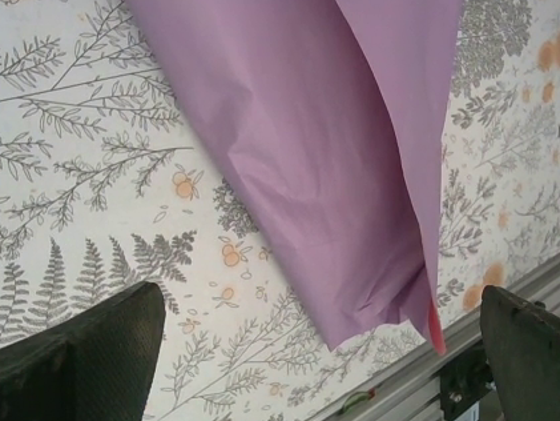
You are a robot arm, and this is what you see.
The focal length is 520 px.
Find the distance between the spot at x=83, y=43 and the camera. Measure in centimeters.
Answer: 27.2 cm
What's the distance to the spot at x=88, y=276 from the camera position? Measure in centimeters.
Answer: 29.7 cm
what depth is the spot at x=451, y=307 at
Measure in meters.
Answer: 0.518 m
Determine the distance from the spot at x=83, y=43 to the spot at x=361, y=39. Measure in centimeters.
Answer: 14.0 cm
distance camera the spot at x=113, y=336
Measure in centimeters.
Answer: 11.7 cm
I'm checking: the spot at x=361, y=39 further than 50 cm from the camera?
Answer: No
